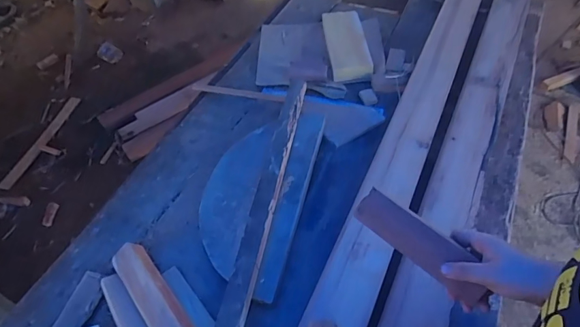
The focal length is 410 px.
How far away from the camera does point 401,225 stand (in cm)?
52.0

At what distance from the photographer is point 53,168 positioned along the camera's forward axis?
2030mm

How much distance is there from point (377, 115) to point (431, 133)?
0.157m

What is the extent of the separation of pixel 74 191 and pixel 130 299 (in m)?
1.344

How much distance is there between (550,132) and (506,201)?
4.371 feet

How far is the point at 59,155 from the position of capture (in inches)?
81.15

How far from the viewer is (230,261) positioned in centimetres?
77.1

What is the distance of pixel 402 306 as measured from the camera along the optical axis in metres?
0.658

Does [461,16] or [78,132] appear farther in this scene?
[78,132]

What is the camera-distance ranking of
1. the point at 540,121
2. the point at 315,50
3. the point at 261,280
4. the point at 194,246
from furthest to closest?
the point at 540,121 > the point at 315,50 > the point at 194,246 > the point at 261,280

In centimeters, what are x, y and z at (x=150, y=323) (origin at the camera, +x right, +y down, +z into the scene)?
(-23.2, 26.6, 71.4)

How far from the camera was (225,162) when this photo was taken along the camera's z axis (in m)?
0.919

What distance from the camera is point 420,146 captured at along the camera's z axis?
85.2 cm

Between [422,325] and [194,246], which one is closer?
[422,325]

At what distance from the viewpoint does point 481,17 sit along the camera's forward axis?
4.020 ft

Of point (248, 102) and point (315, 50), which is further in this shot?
point (315, 50)

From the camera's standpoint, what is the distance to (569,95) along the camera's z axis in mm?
2059

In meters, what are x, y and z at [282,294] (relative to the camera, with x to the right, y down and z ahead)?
(-0.012, 0.237, 0.756)

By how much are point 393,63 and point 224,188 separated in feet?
1.857

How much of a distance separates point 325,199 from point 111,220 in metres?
0.455

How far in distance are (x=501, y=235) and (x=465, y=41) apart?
62.1 centimetres

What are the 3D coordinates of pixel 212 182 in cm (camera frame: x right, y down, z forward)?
(-16.2, 3.9, 88.2)

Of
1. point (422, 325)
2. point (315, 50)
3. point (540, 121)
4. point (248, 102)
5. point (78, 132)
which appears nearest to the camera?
point (422, 325)
